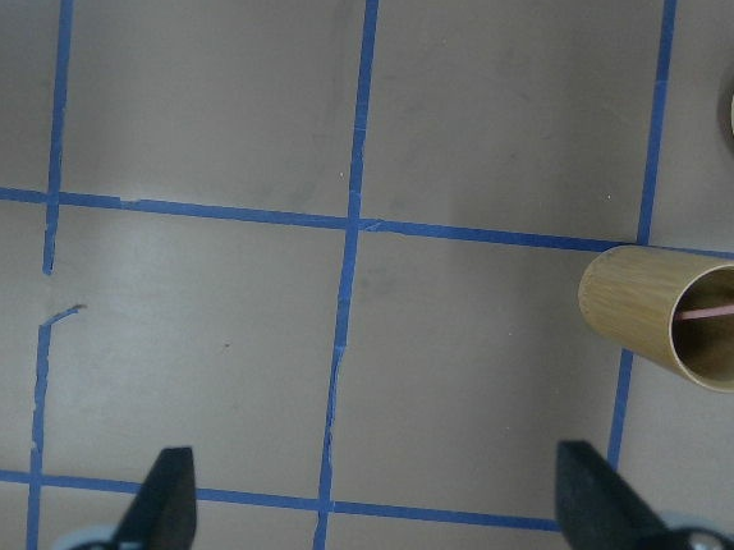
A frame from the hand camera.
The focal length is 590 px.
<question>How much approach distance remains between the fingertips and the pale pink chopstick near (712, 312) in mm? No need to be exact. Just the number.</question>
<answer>242</answer>
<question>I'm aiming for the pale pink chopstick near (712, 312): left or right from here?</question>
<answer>right</answer>
